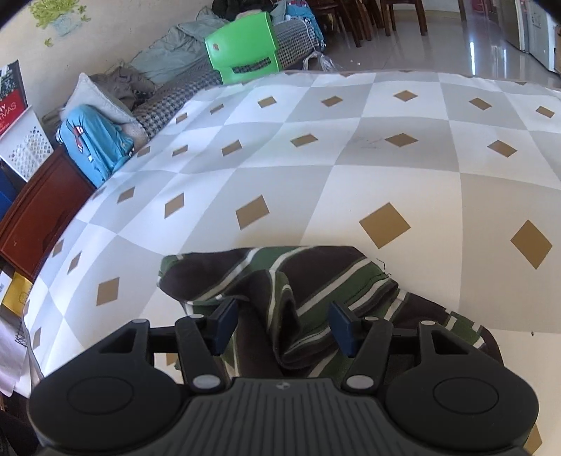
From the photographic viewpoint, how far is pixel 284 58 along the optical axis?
3.756 feet

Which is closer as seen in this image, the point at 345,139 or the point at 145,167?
the point at 345,139

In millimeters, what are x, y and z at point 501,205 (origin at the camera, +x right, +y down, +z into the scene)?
(238, -42, 206)

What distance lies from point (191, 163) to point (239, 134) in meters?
0.125

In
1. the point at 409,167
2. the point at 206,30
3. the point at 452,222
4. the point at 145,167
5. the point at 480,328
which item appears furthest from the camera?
the point at 206,30

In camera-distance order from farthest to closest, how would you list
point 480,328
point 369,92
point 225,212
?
1. point 369,92
2. point 225,212
3. point 480,328

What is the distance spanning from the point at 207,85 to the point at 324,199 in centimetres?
84.7

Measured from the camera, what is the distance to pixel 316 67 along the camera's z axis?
27.20 inches

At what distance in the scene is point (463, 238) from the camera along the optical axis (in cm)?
20.9

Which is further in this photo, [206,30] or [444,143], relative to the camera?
[206,30]

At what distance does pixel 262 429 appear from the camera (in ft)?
0.138

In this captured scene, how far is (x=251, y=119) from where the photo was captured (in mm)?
565

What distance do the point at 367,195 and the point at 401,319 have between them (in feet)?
0.523

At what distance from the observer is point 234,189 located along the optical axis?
387 millimetres

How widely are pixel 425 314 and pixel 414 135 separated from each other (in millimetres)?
303

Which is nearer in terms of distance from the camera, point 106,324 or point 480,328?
point 480,328

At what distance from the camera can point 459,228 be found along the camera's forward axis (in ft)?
0.707

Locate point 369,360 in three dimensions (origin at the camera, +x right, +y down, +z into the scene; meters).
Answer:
(0.025, 0.033, 0.065)

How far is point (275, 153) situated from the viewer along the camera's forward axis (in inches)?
16.60

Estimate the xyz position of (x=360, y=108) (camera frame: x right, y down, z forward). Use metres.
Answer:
(0.159, -0.273, 0.462)

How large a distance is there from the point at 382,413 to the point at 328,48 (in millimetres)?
2440

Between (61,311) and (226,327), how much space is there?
1.427ft

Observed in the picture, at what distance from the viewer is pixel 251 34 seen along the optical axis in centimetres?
62.6
